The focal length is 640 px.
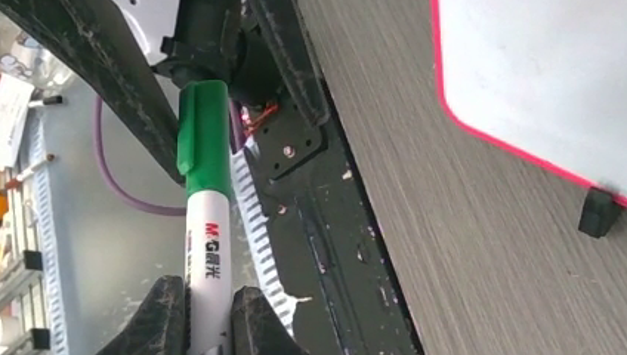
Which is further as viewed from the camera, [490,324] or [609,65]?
[490,324]

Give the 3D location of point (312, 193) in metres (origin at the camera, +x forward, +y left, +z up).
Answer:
(0.567, 0.002, -0.014)

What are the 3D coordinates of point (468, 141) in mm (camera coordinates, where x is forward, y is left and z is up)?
(485, -109, 25)

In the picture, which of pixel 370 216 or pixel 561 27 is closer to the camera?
pixel 561 27

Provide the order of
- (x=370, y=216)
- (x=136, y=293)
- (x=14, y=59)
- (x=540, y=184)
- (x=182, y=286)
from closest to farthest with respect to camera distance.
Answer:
(x=182, y=286), (x=540, y=184), (x=370, y=216), (x=136, y=293), (x=14, y=59)

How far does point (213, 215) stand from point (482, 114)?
0.33 m

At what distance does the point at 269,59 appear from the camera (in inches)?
22.86

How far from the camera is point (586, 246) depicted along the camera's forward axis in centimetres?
41.9

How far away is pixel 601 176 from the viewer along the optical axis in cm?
39.0

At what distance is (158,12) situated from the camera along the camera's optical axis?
48.6 centimetres

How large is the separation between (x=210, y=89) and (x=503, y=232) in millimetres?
328

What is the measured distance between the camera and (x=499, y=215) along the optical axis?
458mm

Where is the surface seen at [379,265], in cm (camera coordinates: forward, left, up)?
(51.0, -5.0, -7.0)

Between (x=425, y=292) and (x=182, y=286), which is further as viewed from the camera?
(x=425, y=292)

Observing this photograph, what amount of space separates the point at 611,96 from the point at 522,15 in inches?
2.47

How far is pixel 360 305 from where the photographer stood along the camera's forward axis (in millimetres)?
512

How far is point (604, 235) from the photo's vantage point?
15.98 inches

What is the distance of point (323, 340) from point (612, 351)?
0.698 feet

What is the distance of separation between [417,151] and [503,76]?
117 mm

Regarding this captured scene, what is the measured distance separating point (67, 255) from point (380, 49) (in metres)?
0.51

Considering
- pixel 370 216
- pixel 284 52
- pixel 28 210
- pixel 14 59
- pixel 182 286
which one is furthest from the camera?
pixel 28 210

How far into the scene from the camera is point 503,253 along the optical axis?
1.478 feet

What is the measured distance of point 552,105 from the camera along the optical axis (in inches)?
15.31
